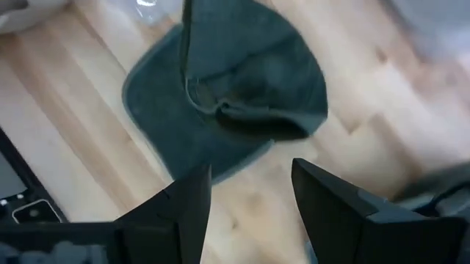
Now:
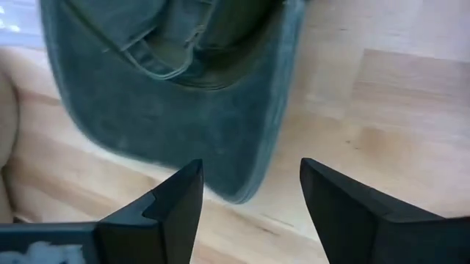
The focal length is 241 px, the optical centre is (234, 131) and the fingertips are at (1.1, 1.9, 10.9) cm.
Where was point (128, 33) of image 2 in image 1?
[196, 73]
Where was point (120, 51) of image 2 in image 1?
[184, 77]
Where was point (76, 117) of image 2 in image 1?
[128, 82]
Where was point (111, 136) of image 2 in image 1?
[135, 102]
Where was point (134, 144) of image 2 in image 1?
[141, 115]
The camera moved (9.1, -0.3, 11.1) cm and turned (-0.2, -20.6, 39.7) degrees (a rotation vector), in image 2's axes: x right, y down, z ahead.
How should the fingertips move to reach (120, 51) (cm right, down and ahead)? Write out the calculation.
Same point in image 1: (184, 77)
Lens distortion: small
Corrected for the turn = (184, 77) rotated by (0.2, 20.6, -39.7) degrees = (242, 92)
Disparity in x = 242 − 120 = 122 px
Pixels from centre = 242 − 234 = 8 px
Depth = (focal length × move right − pixels from centre × move ahead) ÷ disparity = (241 × 9.1 − 8 × 11.1) ÷ 122 = (2193.1 − 88.8) ÷ 122 = 2104.3 ÷ 122 = 17.2 cm
Right of the camera = (x − centre x) × depth ÷ focal length = (120 − 234) × 17.2 ÷ 241 = -8.1 cm
Down from the camera = (y − centre y) × depth ÷ focal length = (51 − 131) × 17.2 ÷ 241 = -5.7 cm
From the fingertips = (right, down, depth) − fingertips = (-8.1, -5.7, 17.2) − (1.1, 1.9, 10.9) = (-9.2, -7.6, 6.3) cm
Would closing now pinch that exact spot? no
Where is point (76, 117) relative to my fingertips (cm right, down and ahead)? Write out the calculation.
Same point in image 1: (128, 82)
Lens distortion: small
Corrected for the turn = (128, 82) rotated by (0.2, 20.6, -39.7) degrees = (209, 130)
Disparity in x = 209 − 76 = 133 px
Pixels from centre = 209 − 234 = -25 px
Depth = (focal length × move right − pixels from centre × move ahead) ÷ disparity = (241 × 9.1 − (-25) × 11.1) ÷ 133 = (2193.1 − (-277.5)) ÷ 133 = 2470.6 ÷ 133 = 18.6 cm
Right of the camera = (x − centre x) × depth ÷ focal length = (76 − 234) × 18.6 ÷ 241 = -12.2 cm
Down from the camera = (y − centre y) × depth ÷ focal length = (117 − 131) × 18.6 ÷ 241 = -1.1 cm
From the fingertips = (right, down, depth) − fingertips = (-12.2, -1.1, 18.6) − (1.1, 1.9, 10.9) = (-13.3, -3.0, 7.7) cm
Would closing now pinch that exact spot? no
